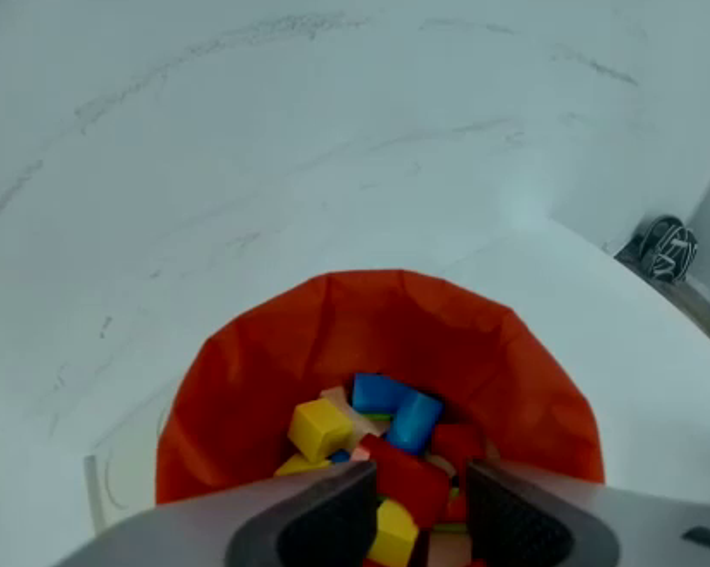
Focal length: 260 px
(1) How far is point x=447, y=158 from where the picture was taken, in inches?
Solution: 11.0 in from the camera.
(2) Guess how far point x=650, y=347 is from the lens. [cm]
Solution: Close to 21.6 cm.
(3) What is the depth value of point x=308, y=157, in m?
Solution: 0.216 m.
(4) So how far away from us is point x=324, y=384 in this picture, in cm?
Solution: The camera is 18.7 cm from point x=324, y=384.
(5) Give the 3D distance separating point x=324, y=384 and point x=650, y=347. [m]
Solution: The distance is about 0.452 m.
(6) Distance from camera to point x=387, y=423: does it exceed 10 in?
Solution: No.
